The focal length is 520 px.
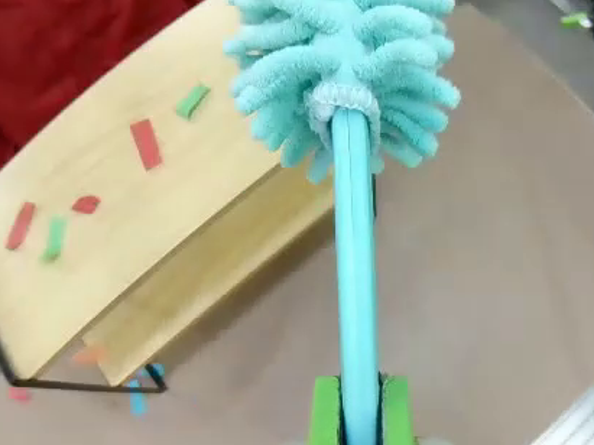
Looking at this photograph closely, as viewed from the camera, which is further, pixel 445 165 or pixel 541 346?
pixel 445 165

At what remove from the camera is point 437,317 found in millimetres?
706

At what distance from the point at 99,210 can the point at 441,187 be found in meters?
0.51

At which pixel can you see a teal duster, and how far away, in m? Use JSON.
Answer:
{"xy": [341, 32], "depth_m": 0.132}

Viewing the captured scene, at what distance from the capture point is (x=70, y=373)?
760mm

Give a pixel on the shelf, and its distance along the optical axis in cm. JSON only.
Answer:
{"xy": [165, 218], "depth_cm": 43.3}

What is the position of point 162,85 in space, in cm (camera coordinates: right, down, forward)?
(-12.8, -13.0, 47.7)

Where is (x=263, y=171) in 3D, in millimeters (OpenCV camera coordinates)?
(-28, -43, 433)

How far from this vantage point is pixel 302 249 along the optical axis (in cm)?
76.7

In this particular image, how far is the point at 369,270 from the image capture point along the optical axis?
0.13 metres

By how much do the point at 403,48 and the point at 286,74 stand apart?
31 millimetres

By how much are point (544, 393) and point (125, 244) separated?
1.901ft

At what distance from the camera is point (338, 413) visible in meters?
0.12

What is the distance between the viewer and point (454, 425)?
65.5 cm

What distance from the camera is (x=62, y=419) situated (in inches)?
29.10

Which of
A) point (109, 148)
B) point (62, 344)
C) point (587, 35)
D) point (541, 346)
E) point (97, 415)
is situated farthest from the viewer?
point (587, 35)

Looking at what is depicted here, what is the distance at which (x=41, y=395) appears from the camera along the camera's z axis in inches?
29.85

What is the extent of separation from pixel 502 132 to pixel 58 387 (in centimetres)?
71.1

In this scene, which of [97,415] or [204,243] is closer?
[204,243]
